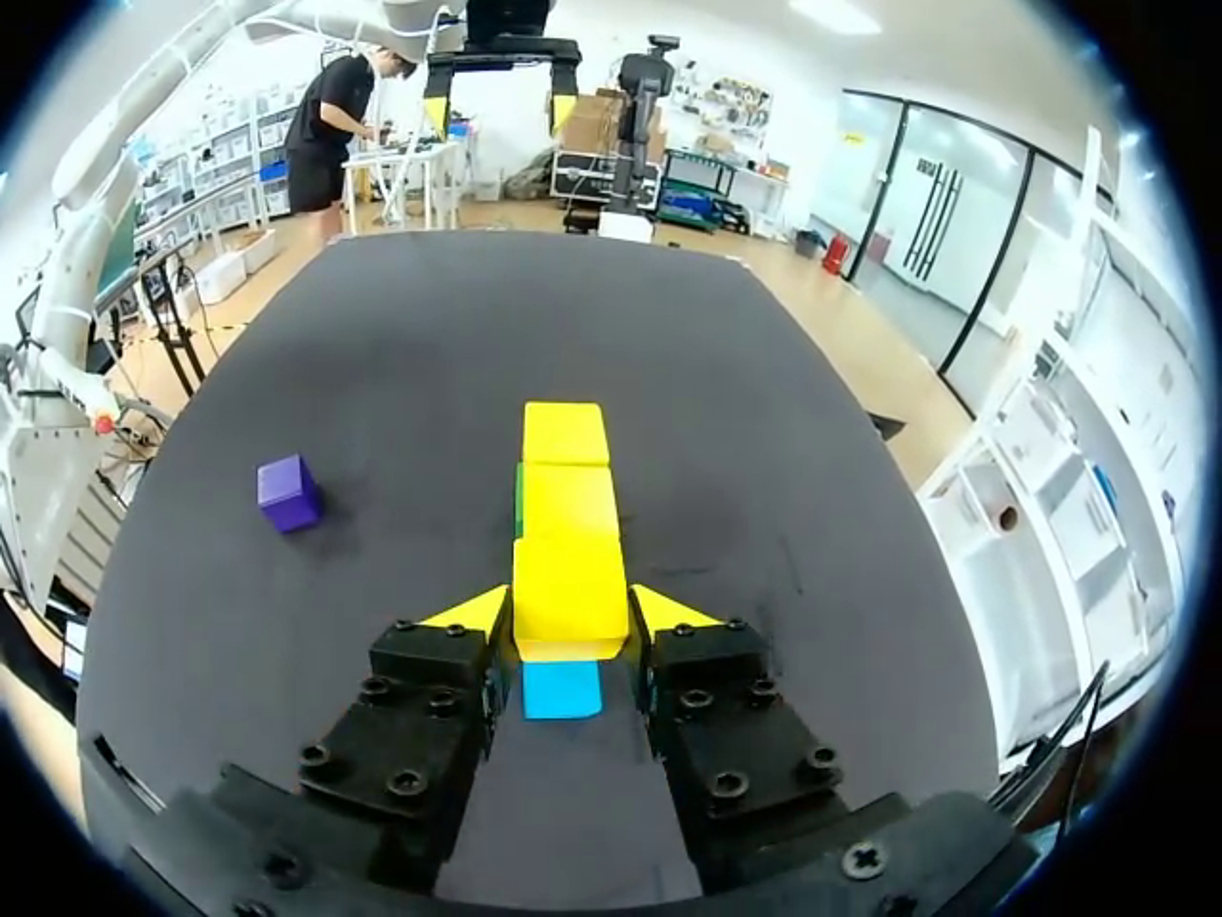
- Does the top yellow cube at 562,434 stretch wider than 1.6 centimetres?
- yes
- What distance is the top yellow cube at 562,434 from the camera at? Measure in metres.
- 0.140 metres
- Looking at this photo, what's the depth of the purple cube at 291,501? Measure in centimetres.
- 17.8 centimetres
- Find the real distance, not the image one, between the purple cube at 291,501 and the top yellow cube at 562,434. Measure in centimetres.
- 16.2 centimetres
